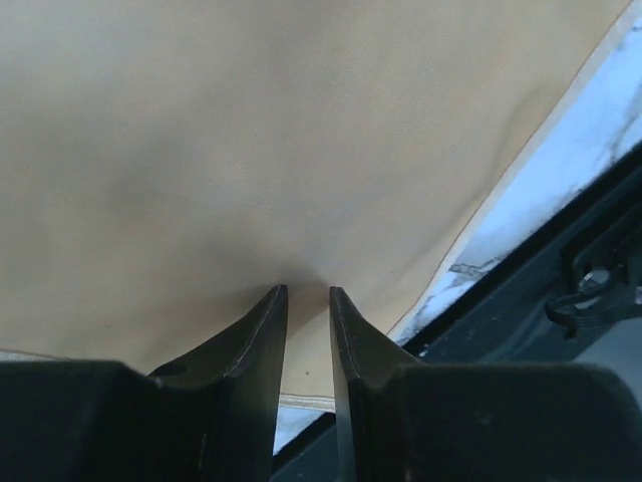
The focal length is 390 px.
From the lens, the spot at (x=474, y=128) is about 15.6 centimetres away.
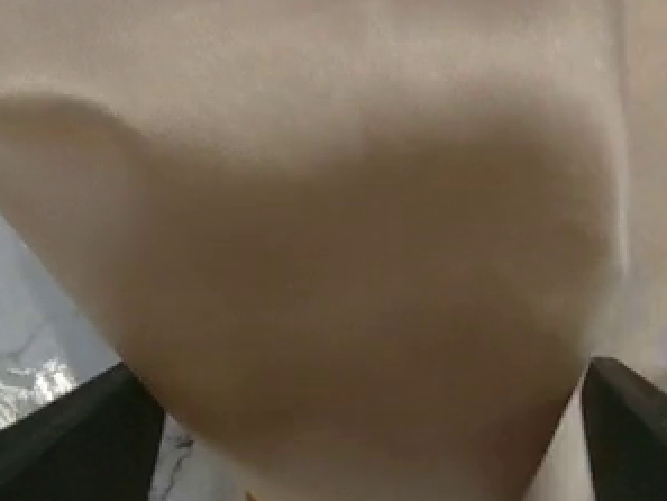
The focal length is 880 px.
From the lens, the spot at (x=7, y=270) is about 17.3 centimetres away.
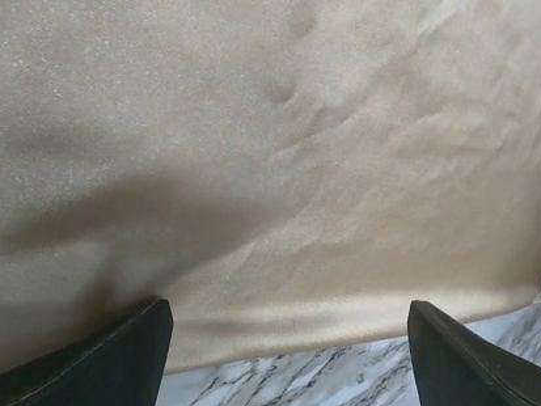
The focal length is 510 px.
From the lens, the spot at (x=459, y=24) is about 19.0 centimetres away.
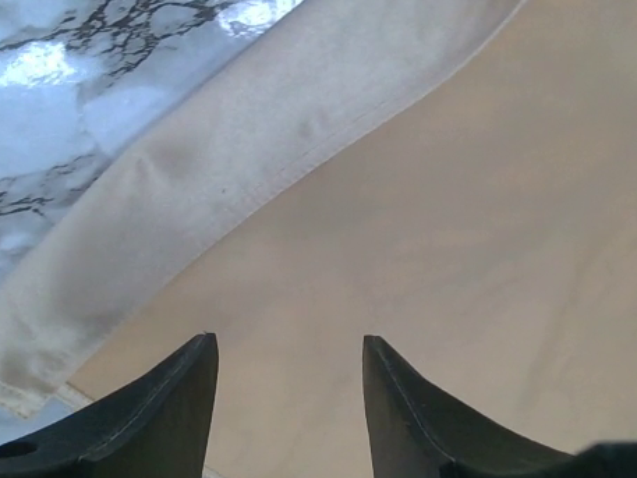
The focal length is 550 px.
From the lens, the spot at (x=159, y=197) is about 19.0 centimetres away.
